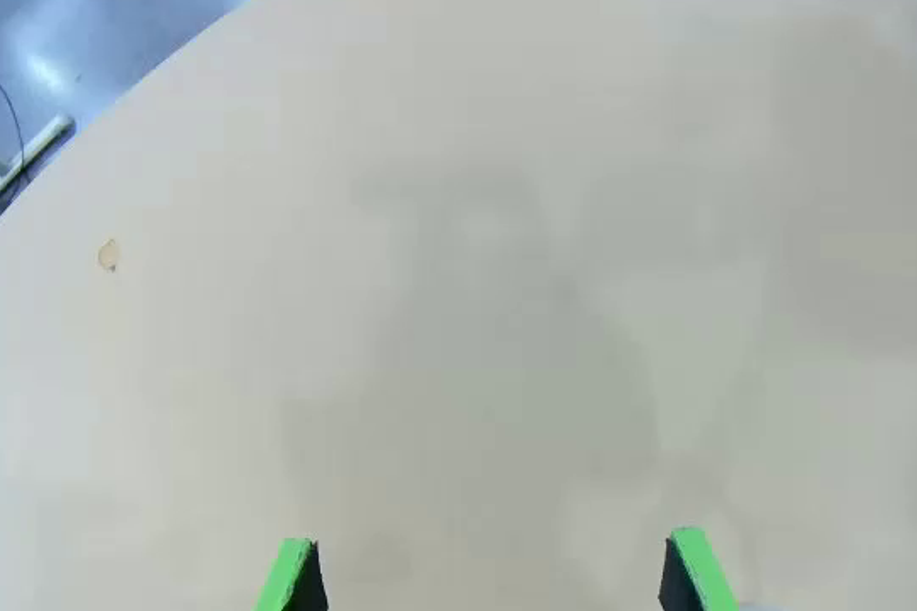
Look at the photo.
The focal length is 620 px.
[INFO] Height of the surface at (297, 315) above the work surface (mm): 0
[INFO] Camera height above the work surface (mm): 254
